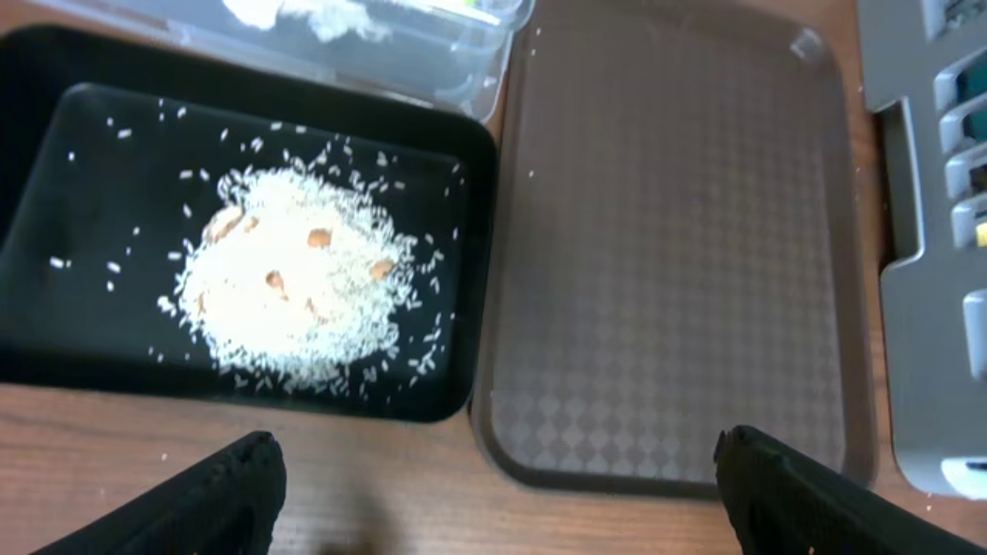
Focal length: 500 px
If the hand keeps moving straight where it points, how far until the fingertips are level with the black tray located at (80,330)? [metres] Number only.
0.156
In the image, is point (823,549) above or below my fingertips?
below
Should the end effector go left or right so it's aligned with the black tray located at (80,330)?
left
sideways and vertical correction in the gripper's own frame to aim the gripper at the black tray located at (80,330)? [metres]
0.224 left, 0.071 down
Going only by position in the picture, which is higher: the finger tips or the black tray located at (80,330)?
the black tray located at (80,330)
